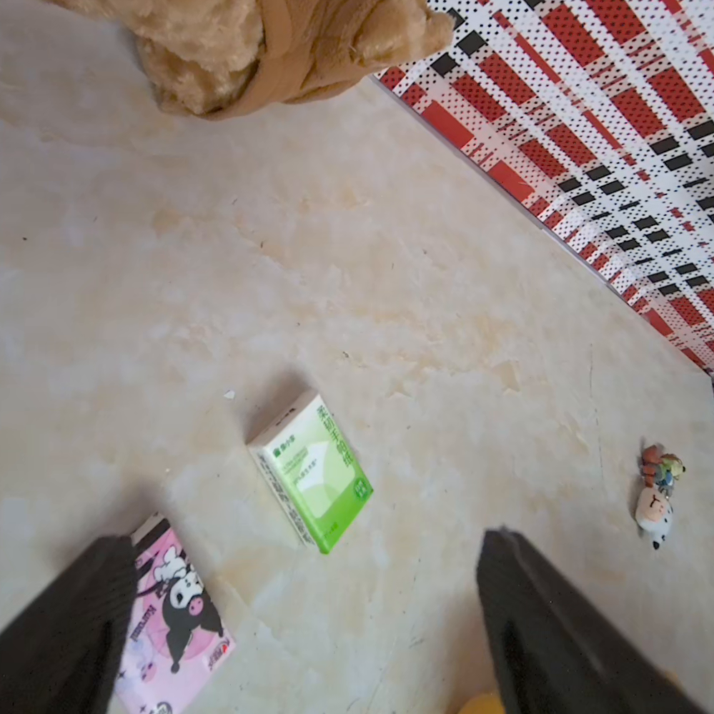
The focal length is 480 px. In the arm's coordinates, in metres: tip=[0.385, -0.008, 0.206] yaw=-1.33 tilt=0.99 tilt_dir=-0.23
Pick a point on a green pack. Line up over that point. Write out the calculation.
Green pack: pixel (311, 467)
Where the gripper would land: (86, 516)
Gap right in the image: about 0.118 m
Gap up in the image: about 0.024 m
Image right, in the arm's axes = (cos(yaw), sin(yaw)) = (cos(-1.33), sin(-1.33)) = (0.238, -0.971)
Image up, in the arm's axes = (-sin(yaw), cos(yaw)) = (0.971, 0.238)
Move = gap right * image right + gap up * image up = 0.118 * (0.238, -0.971) + 0.024 * (0.971, 0.238) = (0.051, -0.109) m
Goal = tip + move = (0.385, -0.008) + (0.051, -0.109) = (0.436, -0.117) m
Length of the move = sqrt(0.051^2 + (-0.109)^2) = 0.120 m
Lined up already (within 0.02 m)? 0.120 >= 0.02, so no
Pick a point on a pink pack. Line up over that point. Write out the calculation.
Pink pack: pixel (177, 612)
Where the gripper would land: (86, 516)
Gap right in the image: about 0.042 m
Gap up in the image: about -0.040 m
Image right, in the arm's axes = (cos(yaw), sin(yaw)) = (cos(-1.33), sin(-1.33)) = (0.238, -0.971)
Image up, in the arm's axes = (-sin(yaw), cos(yaw)) = (0.971, 0.238)
Move = gap right * image right + gap up * image up = 0.042 * (0.238, -0.971) + (-0.040) * (0.971, 0.238) = (-0.029, -0.050) m
Goal = tip + move = (0.385, -0.008) + (-0.029, -0.050) = (0.356, -0.058) m
Length of the move = sqrt((-0.029)^2 + (-0.050)^2) = 0.058 m
Lined up already (within 0.02 m)? 0.058 >= 0.02, so no
